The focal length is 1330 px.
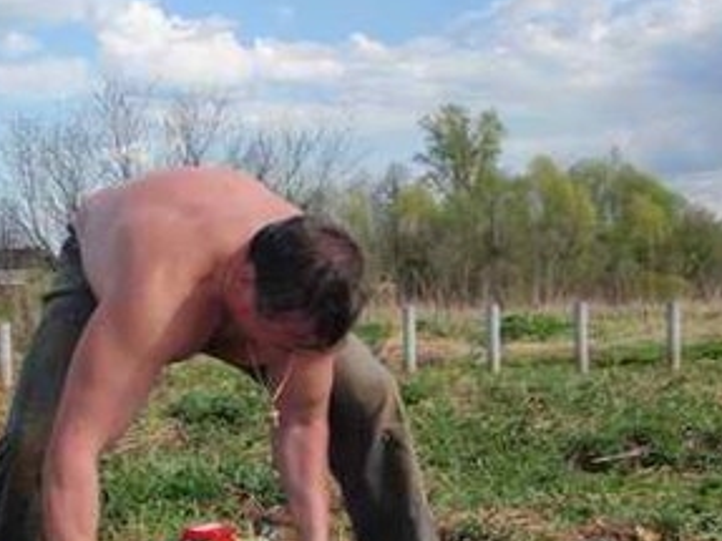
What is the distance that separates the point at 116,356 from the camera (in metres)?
3.10

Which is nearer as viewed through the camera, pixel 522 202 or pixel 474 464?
pixel 474 464

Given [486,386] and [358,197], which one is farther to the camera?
[358,197]

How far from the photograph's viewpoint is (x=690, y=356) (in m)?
19.0

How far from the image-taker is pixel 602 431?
28.8 feet

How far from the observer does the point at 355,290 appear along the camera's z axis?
3.14 metres

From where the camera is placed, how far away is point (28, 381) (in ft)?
12.0

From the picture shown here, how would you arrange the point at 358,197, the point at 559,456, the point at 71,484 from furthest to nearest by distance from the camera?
1. the point at 358,197
2. the point at 559,456
3. the point at 71,484

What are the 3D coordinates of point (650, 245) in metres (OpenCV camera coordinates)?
(9.21, -0.76, 44.19)

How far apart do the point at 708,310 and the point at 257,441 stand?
2276 cm

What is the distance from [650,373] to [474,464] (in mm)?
8091

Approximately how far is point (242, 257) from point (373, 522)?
3.62 feet

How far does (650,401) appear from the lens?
11674 mm

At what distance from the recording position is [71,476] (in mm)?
3021

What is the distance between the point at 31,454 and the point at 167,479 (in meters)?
3.16

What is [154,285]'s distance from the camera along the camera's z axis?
3161 millimetres

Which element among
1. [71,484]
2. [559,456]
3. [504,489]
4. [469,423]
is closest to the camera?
[71,484]

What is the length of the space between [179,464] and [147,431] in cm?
247

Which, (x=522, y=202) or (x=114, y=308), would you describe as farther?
(x=522, y=202)

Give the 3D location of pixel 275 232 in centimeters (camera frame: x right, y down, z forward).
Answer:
(-20, -9, 313)

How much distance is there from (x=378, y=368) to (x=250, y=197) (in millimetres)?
707

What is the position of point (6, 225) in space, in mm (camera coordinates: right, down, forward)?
(-6534, -855, 24264)

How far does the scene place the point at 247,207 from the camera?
135 inches
